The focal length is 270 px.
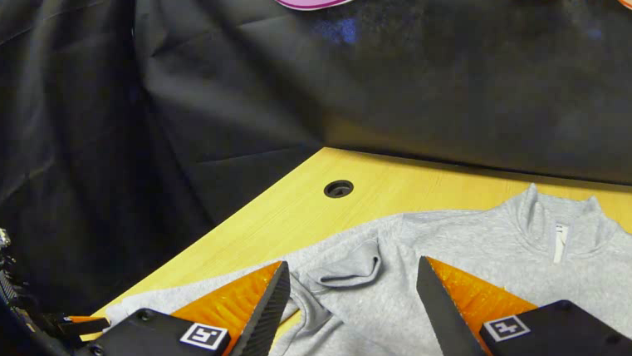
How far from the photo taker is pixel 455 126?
386 millimetres

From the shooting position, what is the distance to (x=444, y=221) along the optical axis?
347mm

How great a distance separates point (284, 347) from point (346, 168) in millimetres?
400

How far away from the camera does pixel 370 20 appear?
344 mm

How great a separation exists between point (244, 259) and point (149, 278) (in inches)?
7.56

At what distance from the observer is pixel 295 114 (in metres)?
0.569

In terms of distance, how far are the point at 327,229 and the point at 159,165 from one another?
2.166 ft

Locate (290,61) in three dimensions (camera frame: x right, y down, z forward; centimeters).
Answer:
(-5.7, -25.6, 47.8)

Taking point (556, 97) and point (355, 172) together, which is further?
point (355, 172)

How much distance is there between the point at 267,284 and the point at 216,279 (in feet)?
0.850

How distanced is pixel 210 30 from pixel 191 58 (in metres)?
0.102

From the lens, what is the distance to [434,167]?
47.5 cm

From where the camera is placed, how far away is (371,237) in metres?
0.350

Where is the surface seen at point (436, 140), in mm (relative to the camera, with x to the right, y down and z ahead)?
(210, -71, 427)

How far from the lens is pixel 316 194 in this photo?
1.632ft

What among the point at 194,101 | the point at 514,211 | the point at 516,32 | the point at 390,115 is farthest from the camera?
the point at 194,101

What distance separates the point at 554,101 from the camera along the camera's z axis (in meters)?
0.249

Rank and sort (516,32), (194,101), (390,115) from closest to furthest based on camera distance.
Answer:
1. (516,32)
2. (390,115)
3. (194,101)

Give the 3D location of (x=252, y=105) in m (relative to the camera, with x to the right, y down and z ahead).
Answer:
(-0.150, -0.187, 0.588)

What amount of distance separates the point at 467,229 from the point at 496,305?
0.276 meters

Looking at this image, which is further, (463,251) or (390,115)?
(390,115)

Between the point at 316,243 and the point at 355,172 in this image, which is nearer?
the point at 316,243

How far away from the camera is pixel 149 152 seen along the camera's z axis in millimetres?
736
